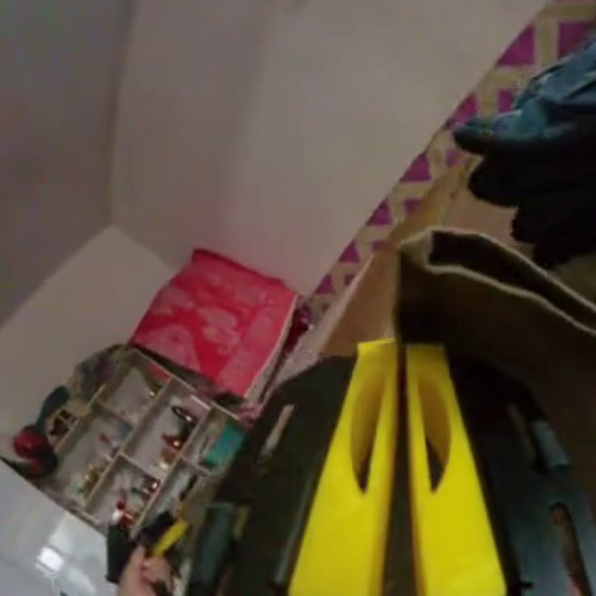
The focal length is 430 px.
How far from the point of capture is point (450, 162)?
8.228ft

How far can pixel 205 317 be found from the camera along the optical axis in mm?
4031

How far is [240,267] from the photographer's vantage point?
4.319 metres

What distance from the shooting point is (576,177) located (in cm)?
43.5

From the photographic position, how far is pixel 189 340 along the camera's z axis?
3929 millimetres

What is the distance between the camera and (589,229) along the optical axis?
452mm

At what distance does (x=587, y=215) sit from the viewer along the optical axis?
0.443m

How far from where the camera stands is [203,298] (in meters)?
4.137
